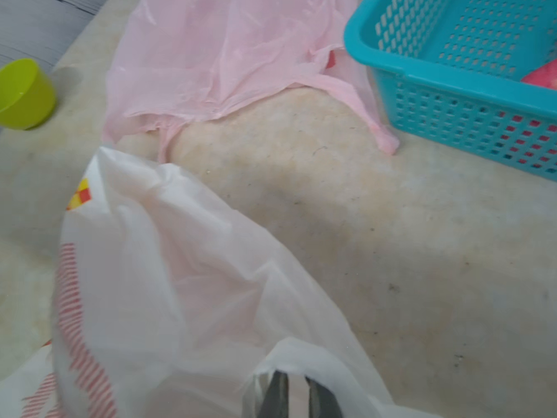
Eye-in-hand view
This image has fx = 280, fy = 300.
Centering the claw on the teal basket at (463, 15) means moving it 18.3 cm right and 13.2 cm up.
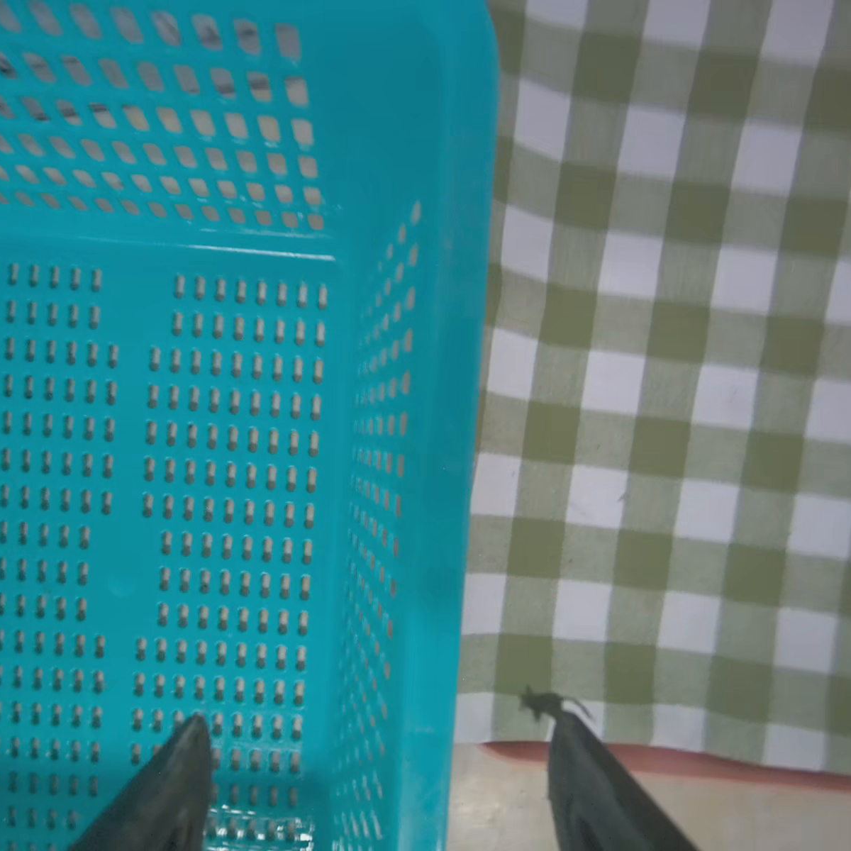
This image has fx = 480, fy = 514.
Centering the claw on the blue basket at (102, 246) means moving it 12.3 cm left and 7.0 cm up.
